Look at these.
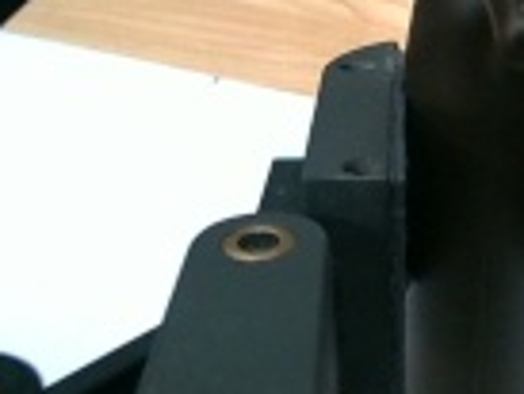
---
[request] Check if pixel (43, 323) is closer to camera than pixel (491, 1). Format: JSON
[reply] {"result": false}
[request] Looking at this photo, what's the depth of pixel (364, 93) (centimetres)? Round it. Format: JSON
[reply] {"result_cm": 10}
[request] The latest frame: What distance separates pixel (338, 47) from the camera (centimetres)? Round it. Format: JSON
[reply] {"result_cm": 40}
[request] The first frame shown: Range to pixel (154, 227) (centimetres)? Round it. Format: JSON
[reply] {"result_cm": 34}
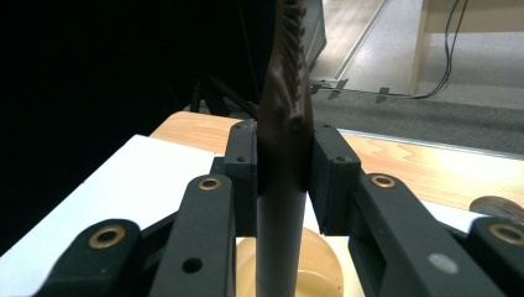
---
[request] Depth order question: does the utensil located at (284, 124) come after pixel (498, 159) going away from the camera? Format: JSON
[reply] {"result": false}
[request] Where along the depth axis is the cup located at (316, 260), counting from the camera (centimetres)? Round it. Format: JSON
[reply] {"result_cm": 22}
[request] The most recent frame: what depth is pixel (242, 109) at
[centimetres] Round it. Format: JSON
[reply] {"result_cm": 145}
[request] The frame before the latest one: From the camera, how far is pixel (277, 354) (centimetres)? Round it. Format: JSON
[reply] {"result_cm": 6}
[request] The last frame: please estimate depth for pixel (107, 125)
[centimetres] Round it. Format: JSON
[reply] {"result_cm": 104}
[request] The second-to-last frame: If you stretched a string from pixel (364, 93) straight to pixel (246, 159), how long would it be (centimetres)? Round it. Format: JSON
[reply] {"result_cm": 25}
